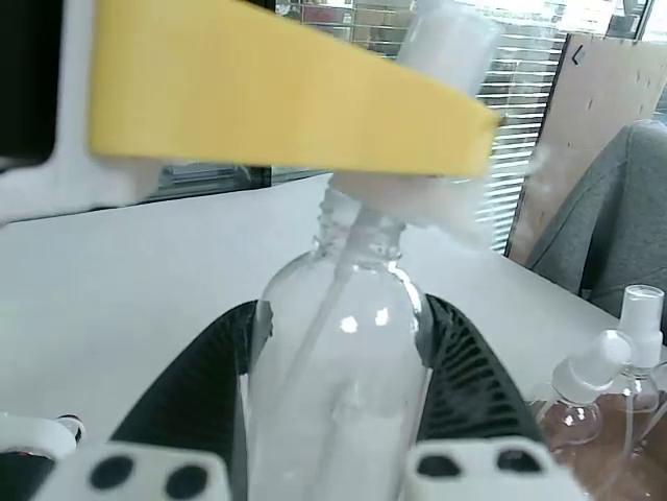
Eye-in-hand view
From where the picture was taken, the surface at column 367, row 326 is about 113 mm away.
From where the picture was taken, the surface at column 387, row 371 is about 116 mm away.
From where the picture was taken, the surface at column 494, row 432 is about 83 mm away.
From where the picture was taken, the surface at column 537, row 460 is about 75 mm away.
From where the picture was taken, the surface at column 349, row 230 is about 109 mm away.
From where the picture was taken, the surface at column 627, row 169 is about 483 mm away.
